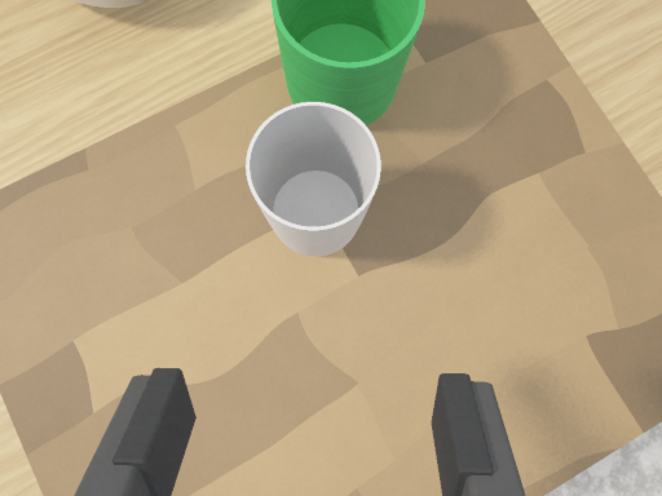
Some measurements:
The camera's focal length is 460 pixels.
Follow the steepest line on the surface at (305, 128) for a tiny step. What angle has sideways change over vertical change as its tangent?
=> 1°
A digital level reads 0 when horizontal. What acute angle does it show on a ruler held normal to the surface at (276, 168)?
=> 2°
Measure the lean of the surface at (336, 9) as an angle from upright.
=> 2°
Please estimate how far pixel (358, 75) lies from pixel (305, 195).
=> 8 cm
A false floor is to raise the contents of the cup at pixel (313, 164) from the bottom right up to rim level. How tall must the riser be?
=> 8 cm
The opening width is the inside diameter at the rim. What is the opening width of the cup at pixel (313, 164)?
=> 6 cm
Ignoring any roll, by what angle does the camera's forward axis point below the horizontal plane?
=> 80°
